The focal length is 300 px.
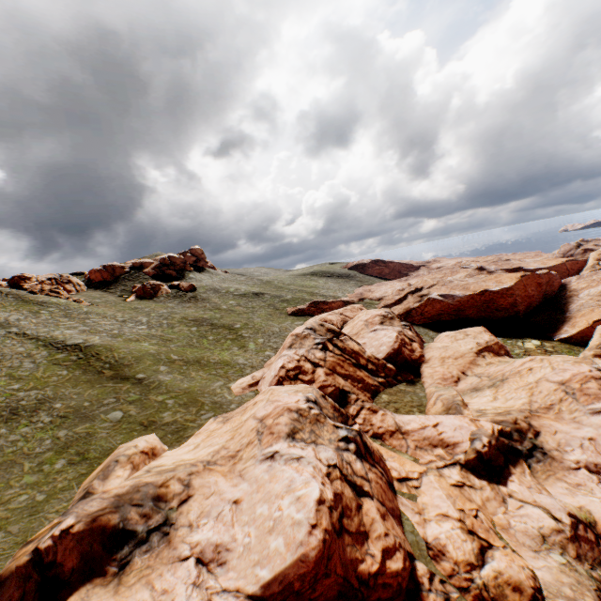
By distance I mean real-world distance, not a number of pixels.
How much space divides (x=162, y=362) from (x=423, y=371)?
32.9m

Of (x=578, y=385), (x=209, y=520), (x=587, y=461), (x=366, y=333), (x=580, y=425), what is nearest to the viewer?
(x=209, y=520)

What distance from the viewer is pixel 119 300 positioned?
5994cm

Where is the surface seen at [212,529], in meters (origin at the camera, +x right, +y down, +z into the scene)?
(-4.42, 11.51, 15.12)

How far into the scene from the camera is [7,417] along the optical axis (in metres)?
25.0

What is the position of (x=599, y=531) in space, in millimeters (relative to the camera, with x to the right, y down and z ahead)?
(18507, 14265, 18594)

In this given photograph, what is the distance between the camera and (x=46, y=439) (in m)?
23.7

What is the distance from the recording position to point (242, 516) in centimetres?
1554

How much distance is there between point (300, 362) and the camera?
32.5 meters

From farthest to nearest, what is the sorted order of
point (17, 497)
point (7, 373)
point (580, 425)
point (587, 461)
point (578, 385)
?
point (7, 373), point (578, 385), point (580, 425), point (587, 461), point (17, 497)

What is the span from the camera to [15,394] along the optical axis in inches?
1087

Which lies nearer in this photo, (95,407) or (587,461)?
(587,461)

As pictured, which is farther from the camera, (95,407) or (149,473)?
(95,407)

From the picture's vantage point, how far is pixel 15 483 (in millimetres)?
19766

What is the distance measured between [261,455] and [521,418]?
2344cm

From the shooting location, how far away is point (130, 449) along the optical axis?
2083 cm

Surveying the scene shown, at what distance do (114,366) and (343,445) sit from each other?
28.2 metres

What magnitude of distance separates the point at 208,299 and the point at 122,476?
4951 centimetres

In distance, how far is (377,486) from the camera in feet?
59.4

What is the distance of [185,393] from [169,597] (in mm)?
19922

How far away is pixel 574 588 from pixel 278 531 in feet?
52.1

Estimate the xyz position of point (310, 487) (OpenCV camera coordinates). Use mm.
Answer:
(478, 9089, 14578)

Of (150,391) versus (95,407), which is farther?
(150,391)
